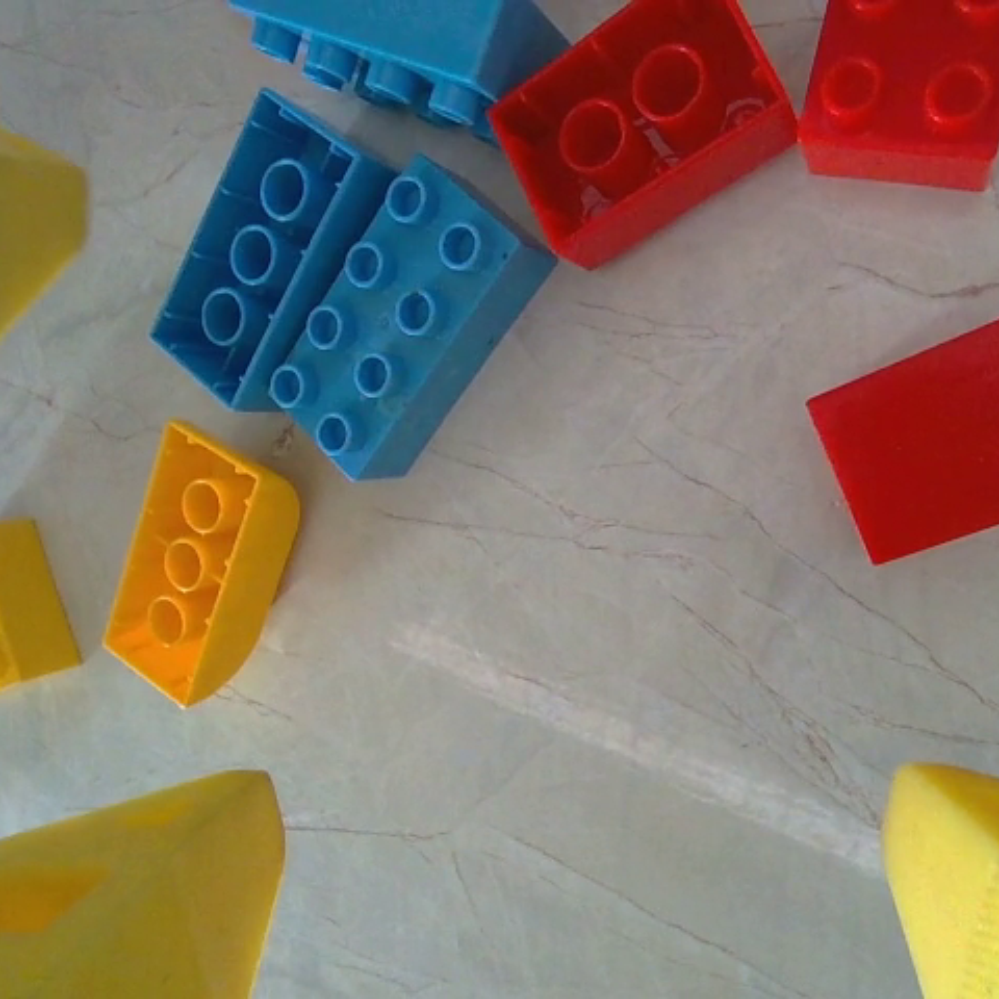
Q1. A hand sweeping in sideways from the left side of the frame would come level with which one first, the red square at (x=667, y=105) or the red two-stud brick at (x=912, y=84)?
A1. The red square

Q2. If the red square stays put and the blue brick at (x=436, y=282) is nudged sideways toward it, is the blue brick at (x=436, y=282) nudged left or right?
A2. Right

Q3. Would the red two-stud brick at (x=912, y=84) be right of centre in a horizontally flipped copy of this image?
A3. No

